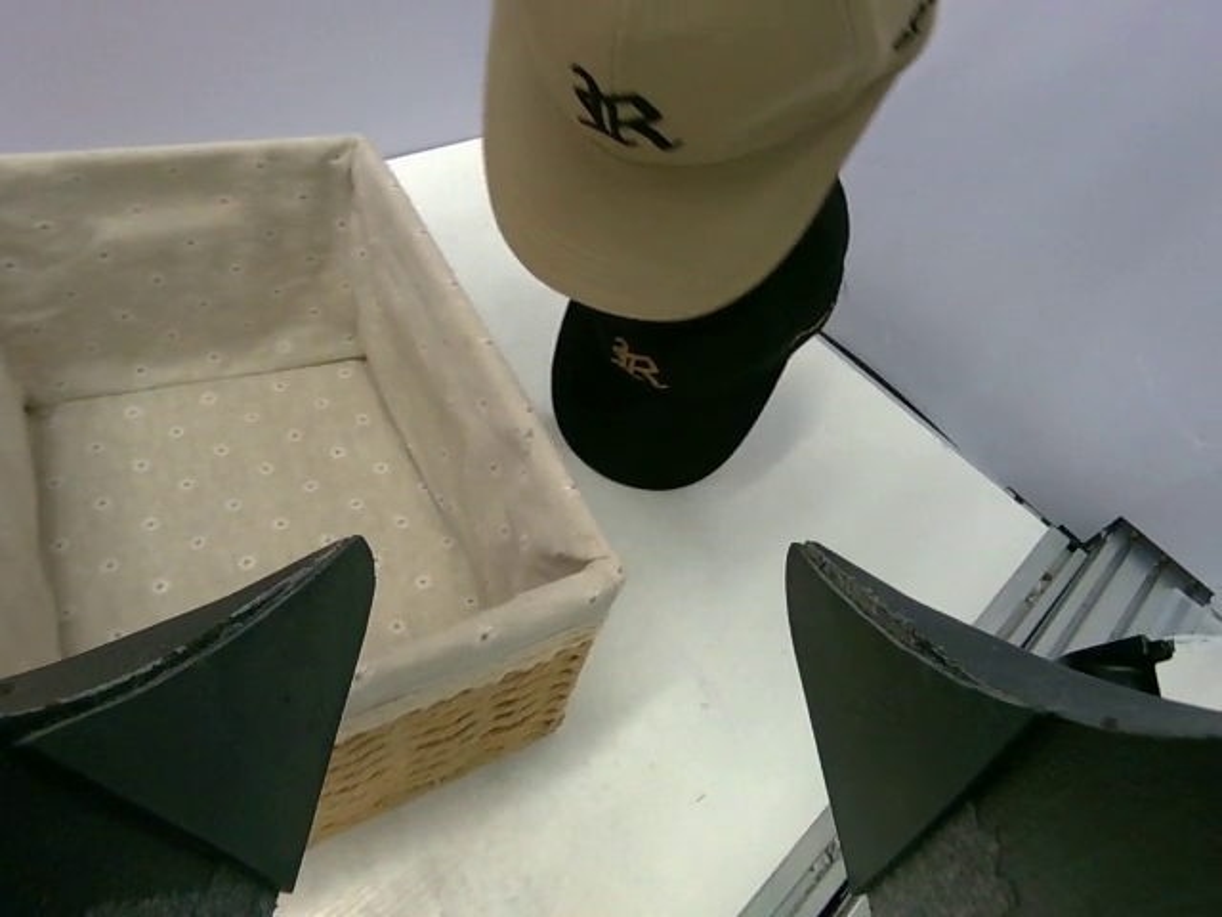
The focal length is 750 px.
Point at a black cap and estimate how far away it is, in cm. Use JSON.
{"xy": [655, 400], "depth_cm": 52.4}
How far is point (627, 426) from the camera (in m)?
0.547
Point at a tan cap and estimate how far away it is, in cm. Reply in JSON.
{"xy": [669, 138], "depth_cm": 26.3}
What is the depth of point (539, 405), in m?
0.610
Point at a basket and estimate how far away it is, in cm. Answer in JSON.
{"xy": [252, 371], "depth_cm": 55.3}
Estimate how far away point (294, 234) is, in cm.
49.7
